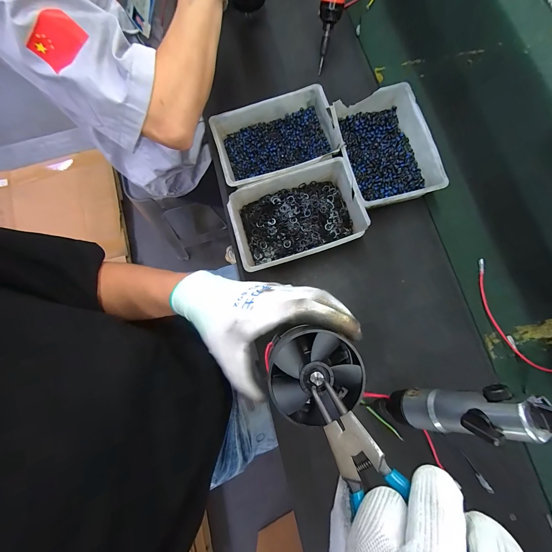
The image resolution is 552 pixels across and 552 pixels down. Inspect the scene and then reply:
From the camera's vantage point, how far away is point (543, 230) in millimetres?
537

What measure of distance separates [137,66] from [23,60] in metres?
0.136

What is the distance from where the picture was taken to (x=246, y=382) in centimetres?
24.2

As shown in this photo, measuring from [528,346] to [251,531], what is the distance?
1.180 metres

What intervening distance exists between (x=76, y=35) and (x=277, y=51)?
48.5cm

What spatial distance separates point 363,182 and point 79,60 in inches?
16.79

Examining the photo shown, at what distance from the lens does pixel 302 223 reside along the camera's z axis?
43.3 centimetres

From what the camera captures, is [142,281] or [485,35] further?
[485,35]

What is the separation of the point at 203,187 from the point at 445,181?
1.881ft

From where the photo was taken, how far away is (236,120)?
457 mm

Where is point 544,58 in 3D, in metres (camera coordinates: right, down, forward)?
(0.552, -0.449, 0.524)

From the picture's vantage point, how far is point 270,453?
3.553 ft

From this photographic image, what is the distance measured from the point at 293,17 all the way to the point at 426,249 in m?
0.586

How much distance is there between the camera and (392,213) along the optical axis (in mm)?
437

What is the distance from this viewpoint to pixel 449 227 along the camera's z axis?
0.438 m

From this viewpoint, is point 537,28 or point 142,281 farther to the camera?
point 537,28

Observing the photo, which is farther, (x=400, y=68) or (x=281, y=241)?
(x=400, y=68)

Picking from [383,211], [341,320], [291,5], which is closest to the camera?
[341,320]

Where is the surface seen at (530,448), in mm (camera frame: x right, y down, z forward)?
(384, 261, 385)

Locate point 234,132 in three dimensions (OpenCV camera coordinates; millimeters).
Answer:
(-78, -269, 477)

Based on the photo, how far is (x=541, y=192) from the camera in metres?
0.536

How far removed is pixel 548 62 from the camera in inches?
20.57

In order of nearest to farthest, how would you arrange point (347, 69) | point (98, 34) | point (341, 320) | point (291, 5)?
point (341, 320) < point (98, 34) < point (347, 69) < point (291, 5)
